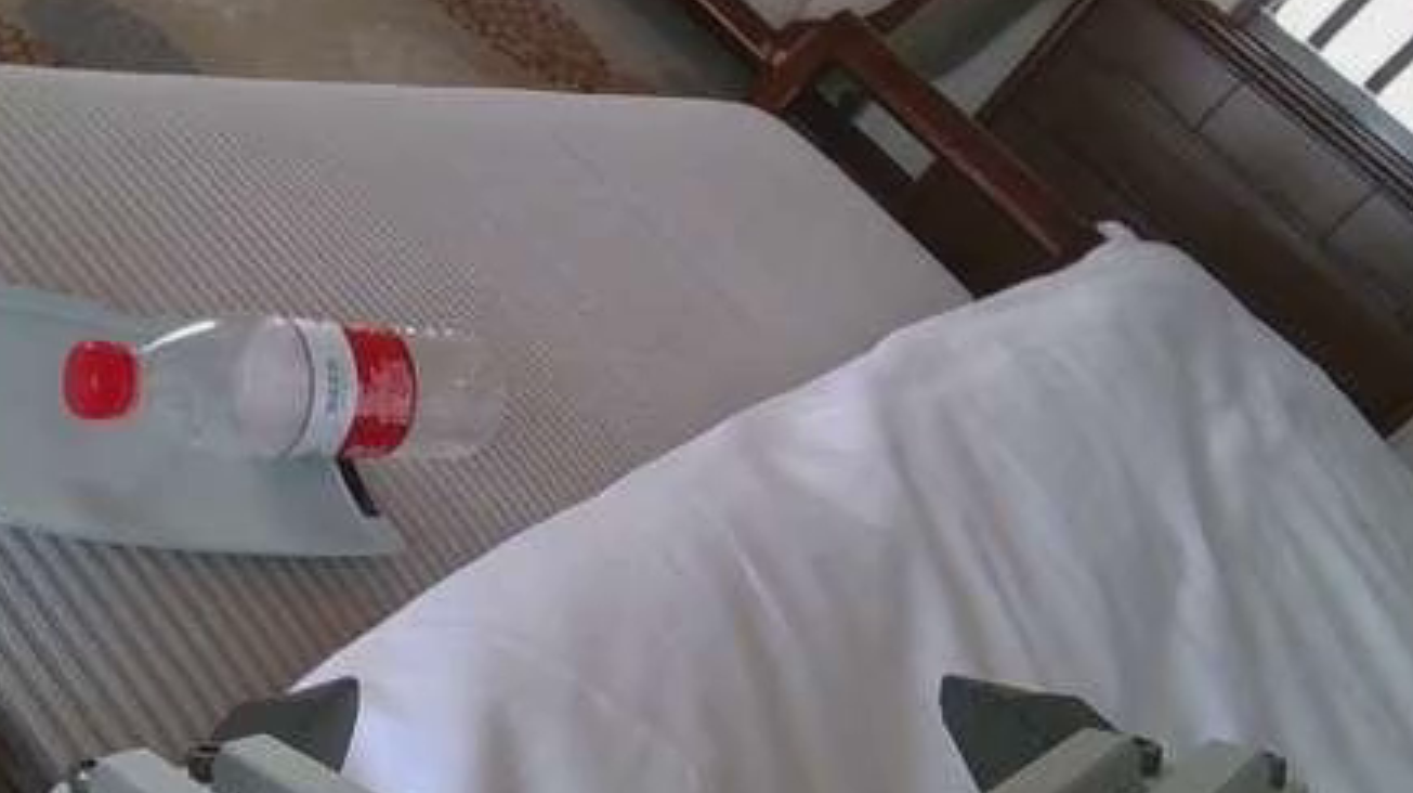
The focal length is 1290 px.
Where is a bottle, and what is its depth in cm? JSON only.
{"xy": [235, 385], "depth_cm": 54.1}
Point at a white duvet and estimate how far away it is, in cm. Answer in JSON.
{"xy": [1080, 482], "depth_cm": 68.8}
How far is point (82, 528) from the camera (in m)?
0.48
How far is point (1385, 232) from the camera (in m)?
2.71
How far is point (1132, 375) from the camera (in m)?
0.98
